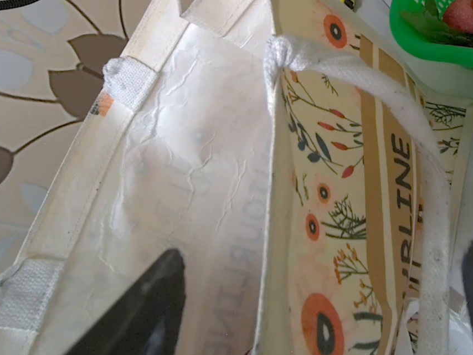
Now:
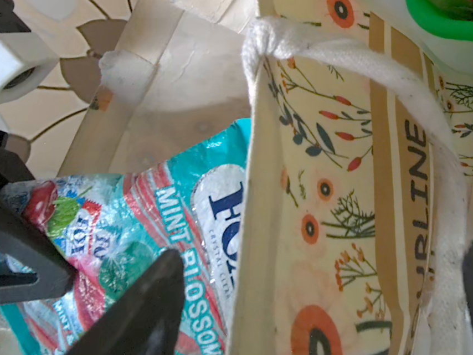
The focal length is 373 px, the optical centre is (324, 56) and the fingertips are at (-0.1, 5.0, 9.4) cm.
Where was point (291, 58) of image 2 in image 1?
[300, 71]
